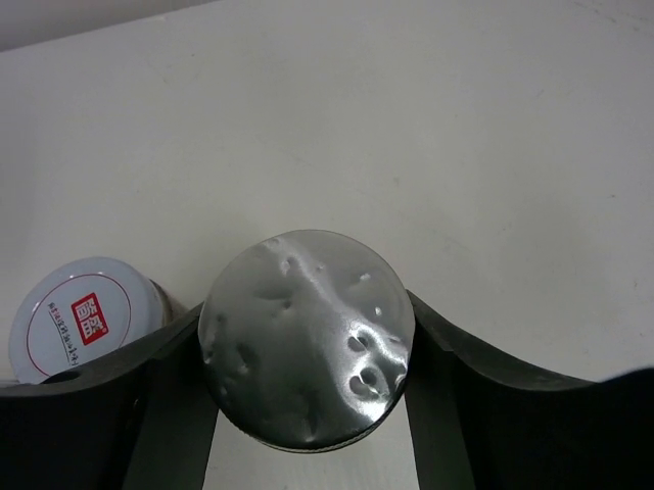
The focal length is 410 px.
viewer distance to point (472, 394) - 3 in
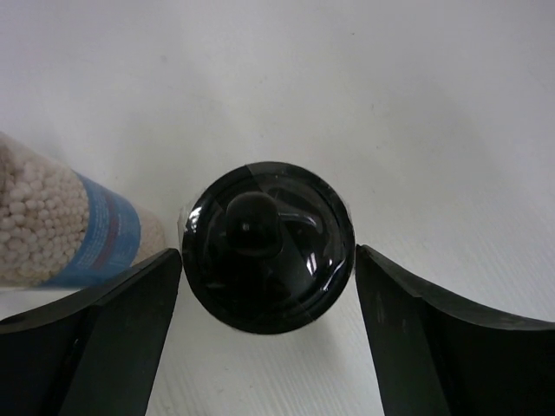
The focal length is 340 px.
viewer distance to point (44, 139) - 10 in
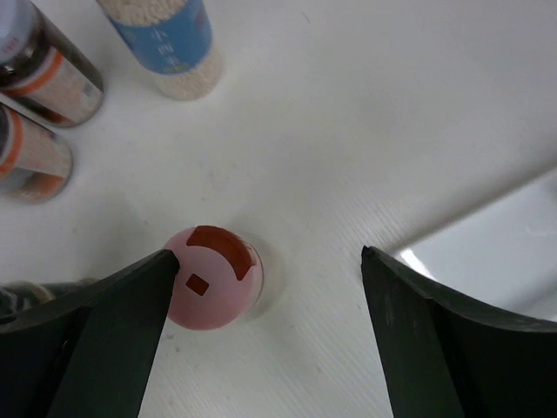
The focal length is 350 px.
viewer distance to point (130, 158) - 11 in
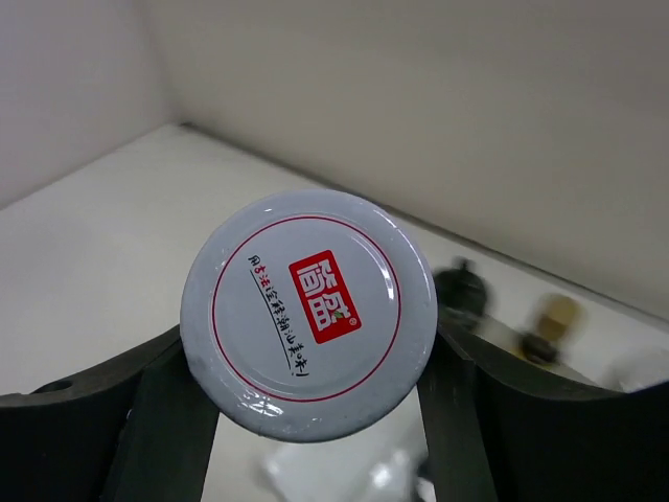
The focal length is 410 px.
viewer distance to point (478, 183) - 20 in
